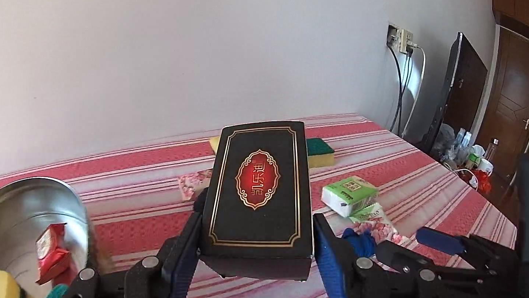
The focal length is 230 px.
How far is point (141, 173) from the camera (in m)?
0.34
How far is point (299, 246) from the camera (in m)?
0.10
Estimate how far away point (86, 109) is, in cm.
34.1
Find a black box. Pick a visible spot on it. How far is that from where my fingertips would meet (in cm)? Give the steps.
Where the fingertips would meet: pixel (253, 217), depth ≈ 13.1 cm
Black box: pixel (260, 196), depth ≈ 11.8 cm
Forward = object depth − fingertip depth = 11.8 − 13.1 = -1.3 cm
Right of the fingertips ≈ 0.4 cm
Down from the fingertips ≈ -1.5 cm
Straight-line distance = √(forward² + right² + down²) = √((-1.3)² + 0.4² + (-1.5)²) = 2.0 cm
